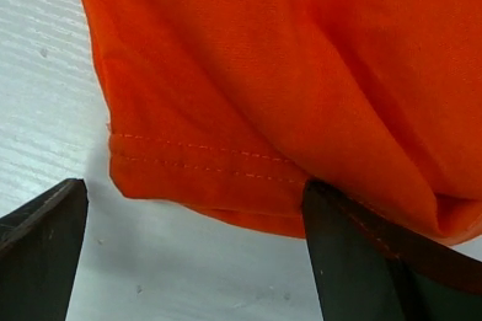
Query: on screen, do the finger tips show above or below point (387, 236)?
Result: above
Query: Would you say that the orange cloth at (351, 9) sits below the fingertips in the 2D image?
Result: no
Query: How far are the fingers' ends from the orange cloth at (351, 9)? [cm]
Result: 7.0 cm
